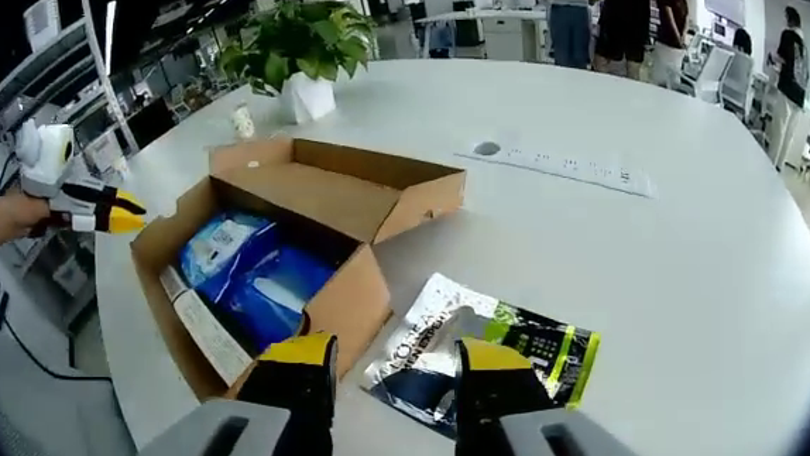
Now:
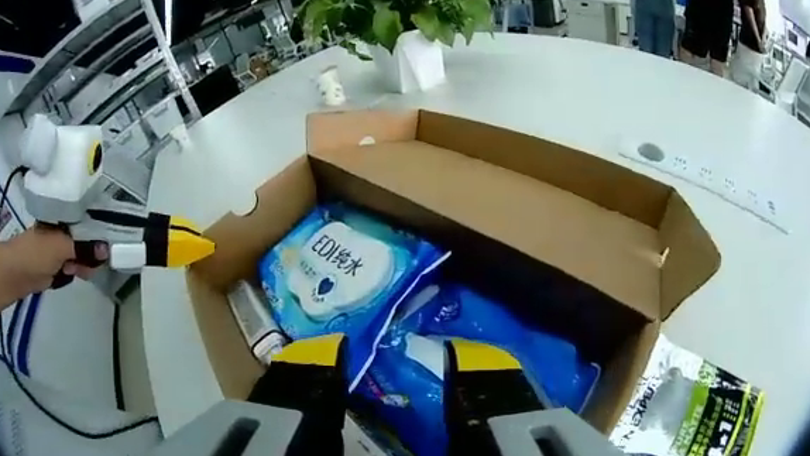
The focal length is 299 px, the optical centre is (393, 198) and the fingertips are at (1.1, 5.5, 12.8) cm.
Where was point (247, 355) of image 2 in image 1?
[170, 307]
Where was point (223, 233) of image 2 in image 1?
[155, 230]
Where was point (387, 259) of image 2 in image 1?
[246, 234]
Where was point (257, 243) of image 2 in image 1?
[178, 237]
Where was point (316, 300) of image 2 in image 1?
[209, 263]
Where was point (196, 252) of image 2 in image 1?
[132, 226]
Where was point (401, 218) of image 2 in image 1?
[263, 212]
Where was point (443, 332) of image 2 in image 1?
[274, 274]
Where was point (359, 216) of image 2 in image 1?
[241, 215]
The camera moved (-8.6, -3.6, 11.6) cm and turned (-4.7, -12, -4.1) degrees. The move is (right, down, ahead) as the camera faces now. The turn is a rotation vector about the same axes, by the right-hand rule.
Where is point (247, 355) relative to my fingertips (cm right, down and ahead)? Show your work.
Match in image 1: (170, 307)
Lens distortion: large, but it has little effect on this depth
Corrected for the turn = (170, 307) rotated by (4.7, 12, 4.1) degrees = (254, 257)
Parallax in y = 257 - 355 = -98 px
Pixels from centre = 257 - 198 = 59 px
Depth = (focal length × move down - pixels from centre × move ahead) / parallax = (299 × (-3.6) - 59 × 11.6) / (-98) = (-1076.4 - 684.4) / (-98) = -1760.8 / (-98) = 18.0 cm
Right of the camera ≈ -10.8 cm
Down from the camera ≈ 11.5 cm
From the fingertips = (right, down, depth) - fingertips = (-10.8, 11.5, 18.0) - (1.1, 5.5, 12.8) = (-11.9, 6.0, 5.2) cm
If I closed now, would that point be between the fingertips? no
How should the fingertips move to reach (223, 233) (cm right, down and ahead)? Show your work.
Match in image 1: (155, 230)
Lens distortion: large, but it has little effect on this depth
Corrected for the turn = (155, 230) rotated by (4.7, 12, 4.1) degrees = (244, 190)
Parallax in y = 190 - 233 = -43 px
Pixels from centre = 190 - 198 = -8 px
Depth = (focal length × move down - pixels from centre × move ahead) / parallax = (299 × (-3.6) - (-8) × 11.6) / (-43) = (-1076.4 - (-92.8)) / (-43) = -983.6 / (-43) = 22.9 cm
Right of the camera ≈ -14.8 cm
Down from the camera ≈ 3.0 cm
From the fingertips = (right, down, depth) - fingertips = (-14.8, 3.0, 22.9) - (1.1, 5.5, 12.8) = (-15.9, -2.5, 10.1) cm
If I closed now, would that point be between the fingertips? no
